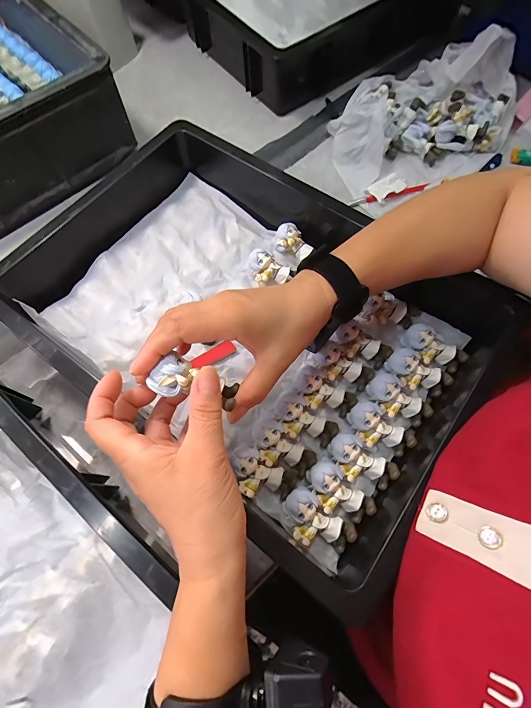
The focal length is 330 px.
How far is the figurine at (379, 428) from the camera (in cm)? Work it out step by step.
Edge pixels: (351, 408), (398, 445)
Physical span: about 5.7 cm
Span in the image = sqrt((398 - 351)^2 + (445 - 408)^2) = 60 px
Distance = focal length * physical span / span in the image = 330 * 5.7 / 60 = 31.4 cm
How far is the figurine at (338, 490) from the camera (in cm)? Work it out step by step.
Edge pixels: (312, 466), (358, 511)
Physical span: about 5.7 cm
Span in the image = sqrt((358 - 312)^2 + (511 - 466)^2) = 64 px
Distance = focal length * physical span / span in the image = 330 * 5.7 / 64 = 29.4 cm
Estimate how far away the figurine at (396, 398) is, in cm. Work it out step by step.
Edge pixels: (373, 377), (417, 415)
Physical span: about 5.6 cm
Span in the image = sqrt((417 - 373)^2 + (415 - 377)^2) = 58 px
Distance = focal length * physical span / span in the image = 330 * 5.6 / 58 = 31.9 cm
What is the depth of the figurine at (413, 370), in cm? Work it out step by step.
Edge pixels: (394, 350), (436, 385)
Physical span: about 5.5 cm
Span in the image = sqrt((436 - 394)^2 + (385 - 350)^2) = 55 px
Distance = focal length * physical span / span in the image = 330 * 5.5 / 55 = 33.0 cm
